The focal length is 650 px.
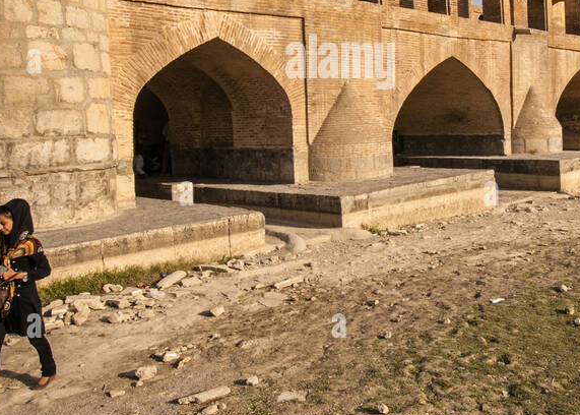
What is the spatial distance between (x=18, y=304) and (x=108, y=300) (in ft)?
7.41

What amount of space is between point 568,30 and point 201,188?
16.8 metres

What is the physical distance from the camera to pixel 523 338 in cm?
499

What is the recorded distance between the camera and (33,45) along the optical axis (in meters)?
7.61

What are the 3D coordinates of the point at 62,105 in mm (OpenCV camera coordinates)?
(-2695, -1242, 7888)

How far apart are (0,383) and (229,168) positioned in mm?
8523

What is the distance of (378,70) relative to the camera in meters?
13.3

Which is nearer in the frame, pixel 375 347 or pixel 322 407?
pixel 322 407

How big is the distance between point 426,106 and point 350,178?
645 centimetres

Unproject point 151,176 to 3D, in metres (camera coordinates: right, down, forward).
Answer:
(-2.98, -0.73, 14.54)

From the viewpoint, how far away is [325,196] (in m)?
10.1

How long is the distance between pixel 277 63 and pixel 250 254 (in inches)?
174

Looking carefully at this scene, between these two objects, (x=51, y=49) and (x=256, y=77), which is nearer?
(x=51, y=49)

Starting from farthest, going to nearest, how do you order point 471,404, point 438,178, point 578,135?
point 578,135
point 438,178
point 471,404

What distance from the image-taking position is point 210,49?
11212 mm

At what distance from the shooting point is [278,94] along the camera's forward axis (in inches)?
462

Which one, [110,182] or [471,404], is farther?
[110,182]

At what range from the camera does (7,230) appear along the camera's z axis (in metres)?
4.22

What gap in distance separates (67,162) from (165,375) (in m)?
4.09

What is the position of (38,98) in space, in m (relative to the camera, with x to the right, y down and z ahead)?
(-2.91, -1.30, 7.70)

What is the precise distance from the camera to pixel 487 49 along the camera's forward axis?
15.9m

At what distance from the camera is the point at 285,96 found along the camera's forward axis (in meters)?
11.7

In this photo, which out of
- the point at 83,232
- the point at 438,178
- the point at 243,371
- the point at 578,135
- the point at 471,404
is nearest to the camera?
the point at 471,404
